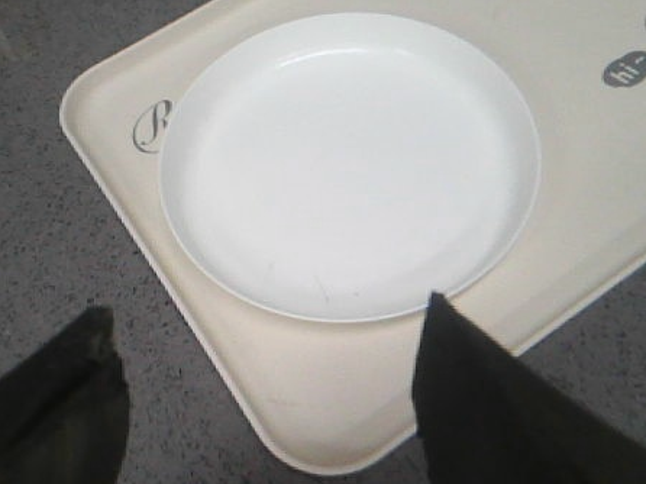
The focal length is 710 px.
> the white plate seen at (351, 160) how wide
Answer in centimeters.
roughly 18.1 cm
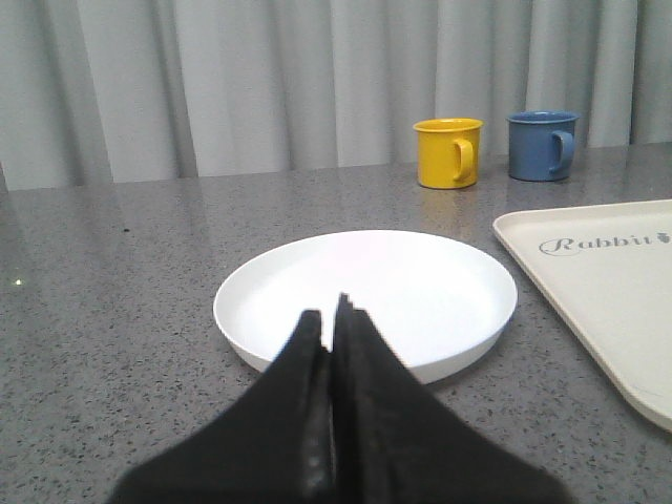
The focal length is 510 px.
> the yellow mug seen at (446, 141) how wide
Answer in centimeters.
roughly 6.4 cm
